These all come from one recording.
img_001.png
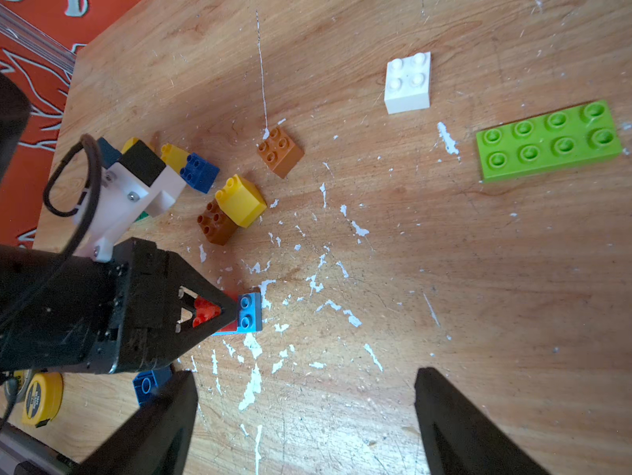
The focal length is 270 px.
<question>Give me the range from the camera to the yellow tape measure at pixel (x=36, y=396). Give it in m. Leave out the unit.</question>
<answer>0.347</answer>
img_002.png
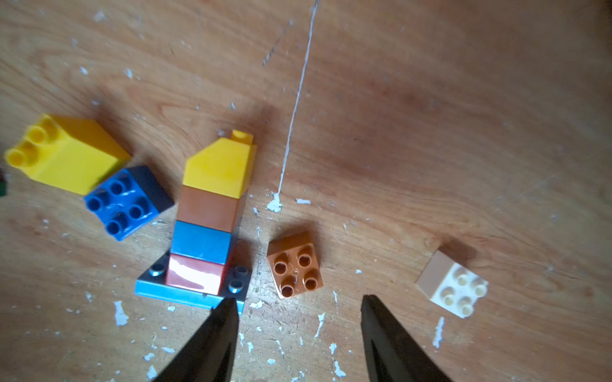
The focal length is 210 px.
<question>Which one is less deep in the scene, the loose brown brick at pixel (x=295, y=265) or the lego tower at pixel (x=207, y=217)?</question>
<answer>lego tower</answer>
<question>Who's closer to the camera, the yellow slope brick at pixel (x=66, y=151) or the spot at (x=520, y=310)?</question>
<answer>yellow slope brick at pixel (x=66, y=151)</answer>
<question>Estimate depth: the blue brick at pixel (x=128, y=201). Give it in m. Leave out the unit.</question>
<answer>0.132</answer>
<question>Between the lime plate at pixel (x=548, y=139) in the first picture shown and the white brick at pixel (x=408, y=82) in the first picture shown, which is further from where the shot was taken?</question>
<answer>white brick</answer>
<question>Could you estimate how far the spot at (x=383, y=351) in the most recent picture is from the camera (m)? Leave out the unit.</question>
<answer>0.077</answer>
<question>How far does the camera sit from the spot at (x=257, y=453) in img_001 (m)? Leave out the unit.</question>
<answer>0.218</answer>
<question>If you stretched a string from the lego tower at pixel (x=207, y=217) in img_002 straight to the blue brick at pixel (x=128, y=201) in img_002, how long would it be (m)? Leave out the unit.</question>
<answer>0.053</answer>
